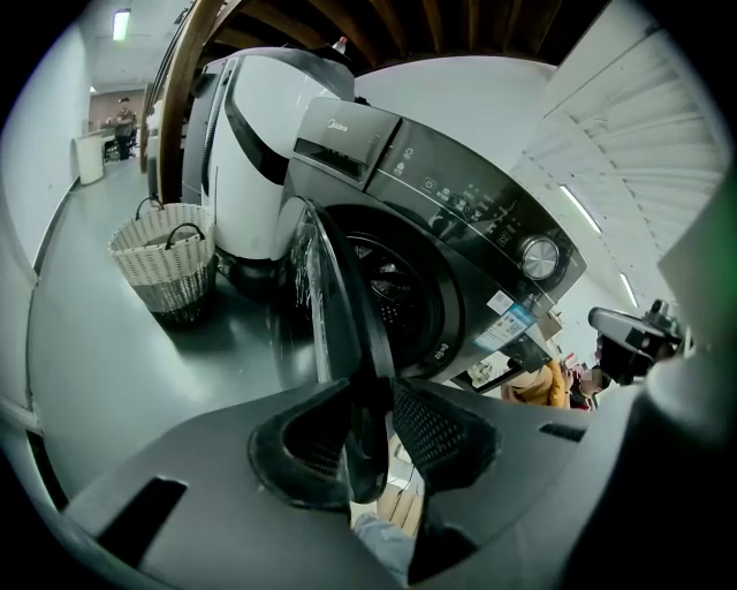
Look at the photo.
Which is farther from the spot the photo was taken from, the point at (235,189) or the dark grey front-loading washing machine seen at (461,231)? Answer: The point at (235,189), it's more distant.
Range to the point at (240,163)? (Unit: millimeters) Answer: 417 mm or so.
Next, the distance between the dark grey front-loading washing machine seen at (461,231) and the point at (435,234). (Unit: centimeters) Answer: Around 3.9 cm, point to point.
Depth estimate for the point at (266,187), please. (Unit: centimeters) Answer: 50.3 cm.
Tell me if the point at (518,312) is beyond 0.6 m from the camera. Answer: No.
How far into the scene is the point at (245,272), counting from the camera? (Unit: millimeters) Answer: Around 689 mm.
